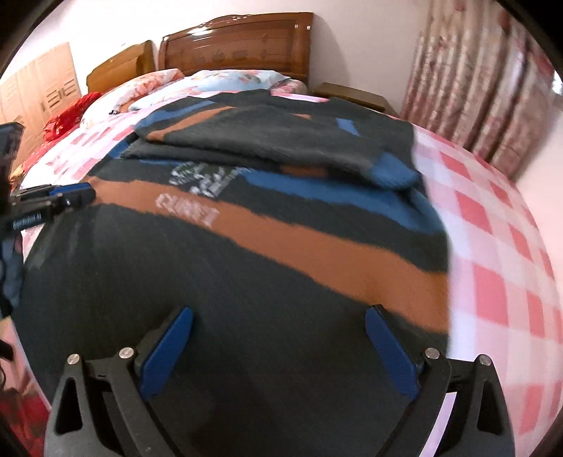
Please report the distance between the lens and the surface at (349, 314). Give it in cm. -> Estimated at 11.0 centimetres.
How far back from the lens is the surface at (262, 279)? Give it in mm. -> Somewhere near 122 millimetres.
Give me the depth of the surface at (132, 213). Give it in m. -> 0.154 metres.
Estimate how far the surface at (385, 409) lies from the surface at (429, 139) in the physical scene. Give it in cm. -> That's roughly 38.5 centimetres.
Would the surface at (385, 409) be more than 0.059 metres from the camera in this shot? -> yes
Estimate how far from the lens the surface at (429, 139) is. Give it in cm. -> It's roughly 27.1 centimetres from the lens.
